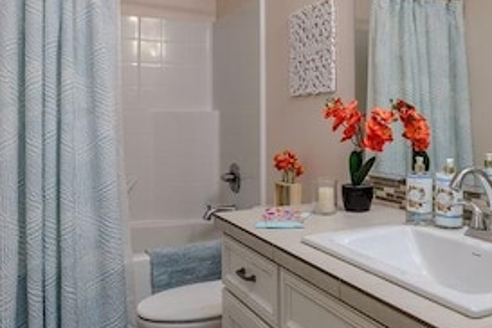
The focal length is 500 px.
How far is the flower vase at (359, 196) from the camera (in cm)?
163.7
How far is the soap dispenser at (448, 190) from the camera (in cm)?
133.9
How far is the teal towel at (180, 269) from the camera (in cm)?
231.2
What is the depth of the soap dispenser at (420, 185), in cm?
141.7
